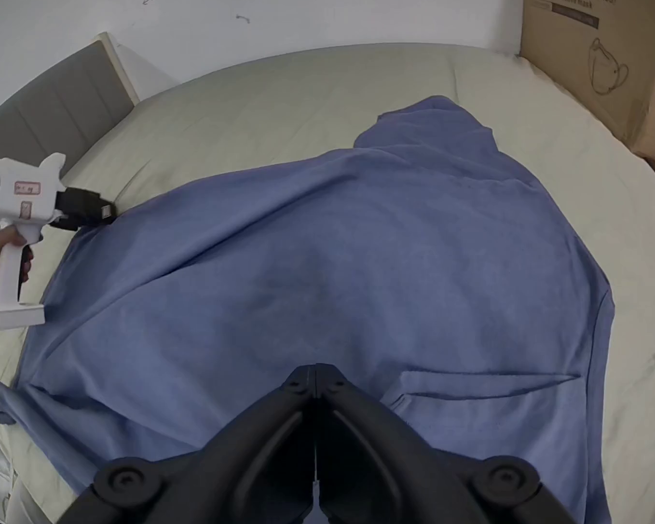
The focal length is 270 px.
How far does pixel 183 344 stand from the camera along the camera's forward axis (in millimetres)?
186

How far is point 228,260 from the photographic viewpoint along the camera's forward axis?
22.7cm

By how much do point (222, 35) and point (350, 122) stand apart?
0.778 meters

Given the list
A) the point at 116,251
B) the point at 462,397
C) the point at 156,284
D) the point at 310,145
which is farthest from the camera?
the point at 310,145

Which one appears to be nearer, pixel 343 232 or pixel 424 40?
pixel 343 232

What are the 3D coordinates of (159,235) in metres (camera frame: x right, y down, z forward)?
(-0.180, -0.027, 0.256)

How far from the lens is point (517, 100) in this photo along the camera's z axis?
0.363 m

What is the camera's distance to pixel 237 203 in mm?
263

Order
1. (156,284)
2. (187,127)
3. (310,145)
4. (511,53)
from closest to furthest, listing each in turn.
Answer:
(156,284)
(310,145)
(187,127)
(511,53)

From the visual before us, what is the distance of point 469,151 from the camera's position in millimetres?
268

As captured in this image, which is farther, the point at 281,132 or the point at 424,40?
the point at 424,40

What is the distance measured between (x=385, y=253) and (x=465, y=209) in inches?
3.38

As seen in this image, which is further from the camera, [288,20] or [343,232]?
[288,20]

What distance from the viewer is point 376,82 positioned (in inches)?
17.46

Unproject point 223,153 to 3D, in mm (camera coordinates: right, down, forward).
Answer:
(-152, -160, 364)

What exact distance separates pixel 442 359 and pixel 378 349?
0.044m

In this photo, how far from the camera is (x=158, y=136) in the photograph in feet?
1.599

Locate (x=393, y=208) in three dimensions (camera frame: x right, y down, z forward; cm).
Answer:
(5.8, -4.7, 23.1)

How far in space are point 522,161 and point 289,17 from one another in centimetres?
83.7

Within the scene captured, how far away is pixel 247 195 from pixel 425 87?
38.4cm

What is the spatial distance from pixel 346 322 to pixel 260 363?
6.6cm

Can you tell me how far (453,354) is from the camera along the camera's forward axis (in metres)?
0.165

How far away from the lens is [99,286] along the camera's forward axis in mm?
231
